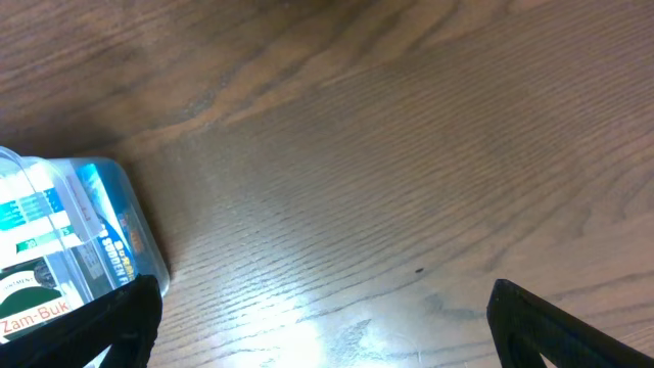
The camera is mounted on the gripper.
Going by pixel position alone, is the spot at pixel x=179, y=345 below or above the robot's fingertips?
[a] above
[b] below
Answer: b
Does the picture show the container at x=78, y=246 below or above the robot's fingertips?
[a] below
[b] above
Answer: b
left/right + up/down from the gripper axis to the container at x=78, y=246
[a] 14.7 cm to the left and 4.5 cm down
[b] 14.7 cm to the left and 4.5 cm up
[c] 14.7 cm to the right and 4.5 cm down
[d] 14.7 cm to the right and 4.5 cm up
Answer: a
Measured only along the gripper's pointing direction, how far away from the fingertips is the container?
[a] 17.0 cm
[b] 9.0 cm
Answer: b
